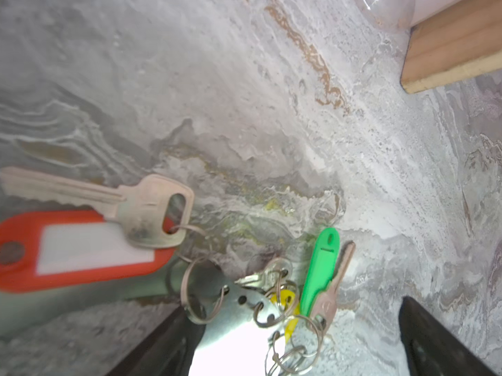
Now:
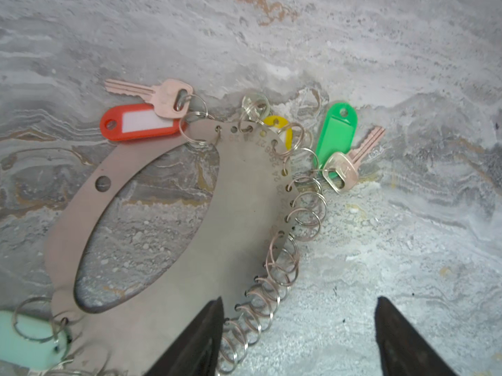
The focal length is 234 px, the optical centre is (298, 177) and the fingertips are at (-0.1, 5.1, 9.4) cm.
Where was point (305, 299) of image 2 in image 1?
out of view
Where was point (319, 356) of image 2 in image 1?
out of view
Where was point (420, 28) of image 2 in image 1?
[417, 179]
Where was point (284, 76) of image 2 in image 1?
[318, 167]
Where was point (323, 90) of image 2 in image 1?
[343, 199]
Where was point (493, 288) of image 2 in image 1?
out of view
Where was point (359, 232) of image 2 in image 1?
[324, 366]
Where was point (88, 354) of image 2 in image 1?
out of view
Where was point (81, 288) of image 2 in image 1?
out of view
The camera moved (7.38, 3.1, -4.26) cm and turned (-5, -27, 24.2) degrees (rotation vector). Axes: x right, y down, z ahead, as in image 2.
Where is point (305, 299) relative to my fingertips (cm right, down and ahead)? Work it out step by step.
Same point in image 1: out of view, so can't triangulate
Depth by eye ≈ 15.1 cm
Right of the camera ≈ 0.4 cm
Down from the camera ≈ 7.4 cm
Offset = (right, down, depth) − fingertips = (0.4, 7.4, 15.1) − (-0.1, 5.1, 9.4) = (0.5, 2.3, 5.7) cm
If I closed now, would that point be between the fingertips? no
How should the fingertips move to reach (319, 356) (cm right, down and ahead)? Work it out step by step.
Same point in image 1: out of view, so can't triangulate
Depth by eye ≈ 15.0 cm
Right of the camera ≈ 1.4 cm
Down from the camera ≈ 10.8 cm
Offset = (right, down, depth) − fingertips = (1.4, 10.8, 15.0) − (-0.1, 5.1, 9.4) = (1.5, 5.7, 5.6) cm
If I closed now, would that point be between the fingertips? no
